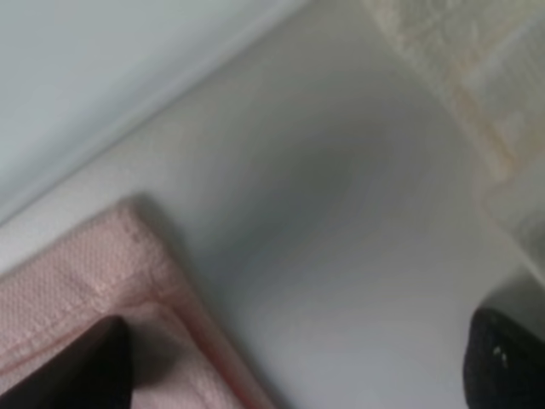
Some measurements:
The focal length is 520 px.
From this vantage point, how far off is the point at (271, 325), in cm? 12.1 cm.
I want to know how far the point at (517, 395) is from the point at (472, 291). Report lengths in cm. 3.2 cm.
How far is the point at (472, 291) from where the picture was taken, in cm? 11.7 cm.
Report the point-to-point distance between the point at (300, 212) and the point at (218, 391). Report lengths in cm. 4.9 cm.
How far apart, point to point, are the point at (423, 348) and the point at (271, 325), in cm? 3.6 cm.
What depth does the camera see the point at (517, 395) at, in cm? 8.7 cm.
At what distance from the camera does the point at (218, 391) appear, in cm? 12.4 cm.
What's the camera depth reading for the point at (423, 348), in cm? 12.2 cm.
